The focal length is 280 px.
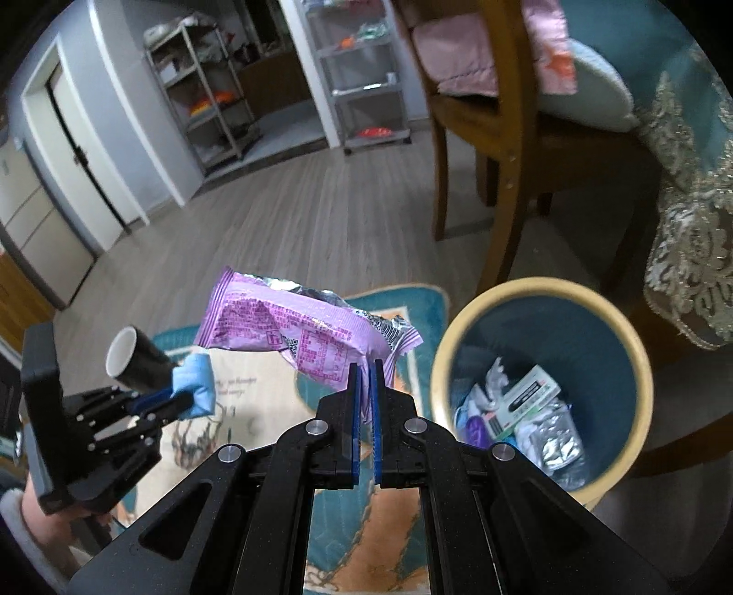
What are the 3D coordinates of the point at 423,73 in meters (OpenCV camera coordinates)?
(0.114, -0.469, 0.430)

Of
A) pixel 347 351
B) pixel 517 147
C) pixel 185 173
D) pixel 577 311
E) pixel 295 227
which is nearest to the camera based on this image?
pixel 347 351

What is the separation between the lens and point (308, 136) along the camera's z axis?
1698 millimetres

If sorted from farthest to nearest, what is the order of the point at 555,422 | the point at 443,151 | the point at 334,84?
1. the point at 334,84
2. the point at 443,151
3. the point at 555,422

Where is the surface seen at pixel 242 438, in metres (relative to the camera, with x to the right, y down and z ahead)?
(-0.154, 0.168, 0.294)

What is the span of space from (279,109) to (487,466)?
3.59 metres

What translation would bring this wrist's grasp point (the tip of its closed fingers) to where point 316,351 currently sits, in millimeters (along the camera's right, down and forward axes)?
(-25, -13, 2)

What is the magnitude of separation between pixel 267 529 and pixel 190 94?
2670 millimetres

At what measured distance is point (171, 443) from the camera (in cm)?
29.9

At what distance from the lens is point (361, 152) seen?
127.2cm

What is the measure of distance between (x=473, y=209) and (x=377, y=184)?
15.74 inches

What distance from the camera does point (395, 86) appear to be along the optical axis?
1.01 m

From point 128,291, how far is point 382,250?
51.98 inches

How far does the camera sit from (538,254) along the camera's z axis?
654 mm

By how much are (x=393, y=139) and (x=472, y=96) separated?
1.07m

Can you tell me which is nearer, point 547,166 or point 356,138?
point 547,166

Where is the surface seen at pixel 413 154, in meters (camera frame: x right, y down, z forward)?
(0.207, -0.670, 1.142)

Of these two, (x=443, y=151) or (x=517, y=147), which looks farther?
(x=443, y=151)

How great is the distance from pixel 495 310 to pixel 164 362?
0.46 metres

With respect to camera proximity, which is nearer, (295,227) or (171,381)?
(171,381)

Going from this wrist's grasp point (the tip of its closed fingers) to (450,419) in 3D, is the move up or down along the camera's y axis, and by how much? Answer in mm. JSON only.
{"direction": "down", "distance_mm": 70}

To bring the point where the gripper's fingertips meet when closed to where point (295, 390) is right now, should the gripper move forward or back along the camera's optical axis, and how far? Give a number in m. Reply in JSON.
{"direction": "forward", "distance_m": 0.193}

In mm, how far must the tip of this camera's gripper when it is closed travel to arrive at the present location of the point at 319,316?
38

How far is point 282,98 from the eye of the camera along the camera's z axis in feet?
8.24

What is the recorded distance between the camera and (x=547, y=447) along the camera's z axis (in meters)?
0.30

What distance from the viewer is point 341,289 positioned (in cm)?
72.9

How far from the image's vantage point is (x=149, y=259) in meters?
1.21
